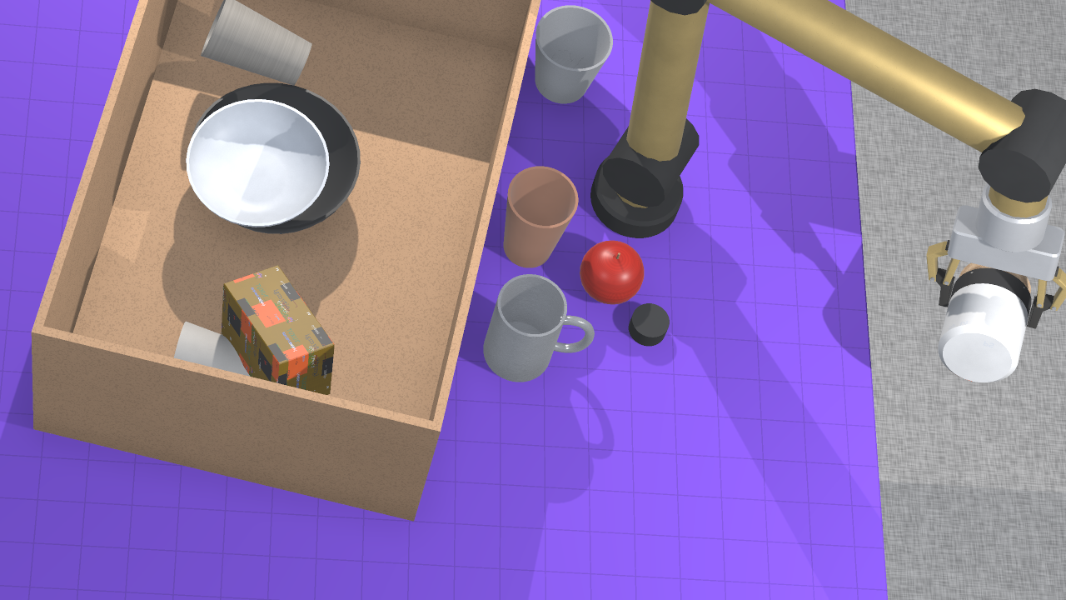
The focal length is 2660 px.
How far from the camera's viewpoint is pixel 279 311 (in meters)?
2.672

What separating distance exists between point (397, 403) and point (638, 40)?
21.77 inches

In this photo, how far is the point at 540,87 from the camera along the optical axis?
299.4 cm

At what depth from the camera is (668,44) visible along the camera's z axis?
2.653m

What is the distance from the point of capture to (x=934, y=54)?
4.194 metres

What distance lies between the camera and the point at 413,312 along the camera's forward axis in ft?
9.345

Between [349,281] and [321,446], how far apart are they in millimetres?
282

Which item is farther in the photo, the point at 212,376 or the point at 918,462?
the point at 918,462

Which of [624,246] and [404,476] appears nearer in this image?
[404,476]

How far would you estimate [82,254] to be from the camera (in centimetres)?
269.9

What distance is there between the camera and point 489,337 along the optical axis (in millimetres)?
2805

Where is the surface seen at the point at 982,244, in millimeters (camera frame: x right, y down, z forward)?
(454, -56, 2690)

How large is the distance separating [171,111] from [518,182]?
39.9cm

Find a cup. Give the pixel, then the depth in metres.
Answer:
(255, 43), 2.841 metres

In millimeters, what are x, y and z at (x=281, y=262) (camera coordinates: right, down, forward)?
(-269, -40, 2852)

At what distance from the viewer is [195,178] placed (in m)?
2.792

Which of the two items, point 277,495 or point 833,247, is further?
point 833,247

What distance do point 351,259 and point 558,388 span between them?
263mm

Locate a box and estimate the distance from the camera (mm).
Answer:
(276,332), 2653 mm
